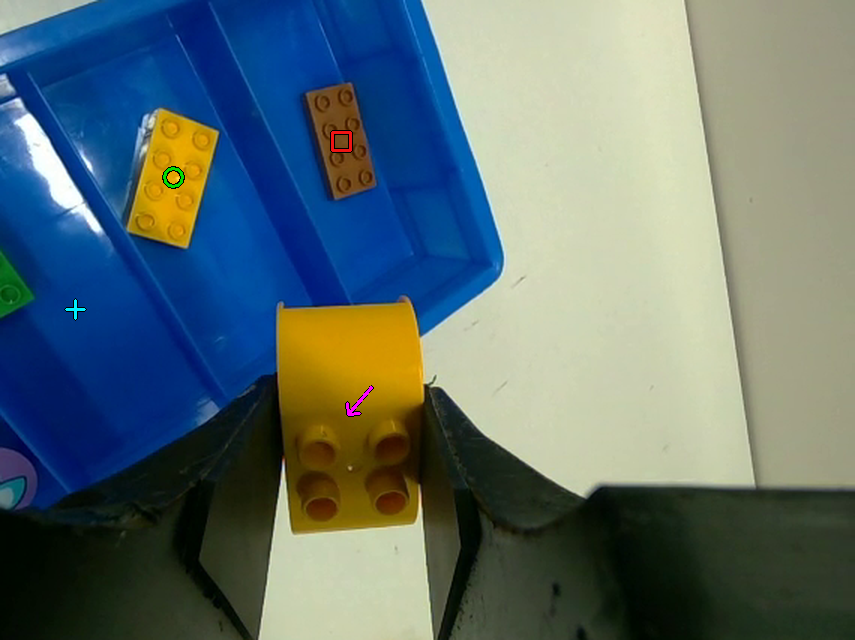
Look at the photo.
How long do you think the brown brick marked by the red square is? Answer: 6.3 centimetres.
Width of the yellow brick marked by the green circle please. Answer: 3.1 centimetres.
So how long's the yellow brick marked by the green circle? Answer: 6.1 centimetres.
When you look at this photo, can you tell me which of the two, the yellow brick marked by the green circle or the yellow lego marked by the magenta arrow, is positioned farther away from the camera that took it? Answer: The yellow brick.
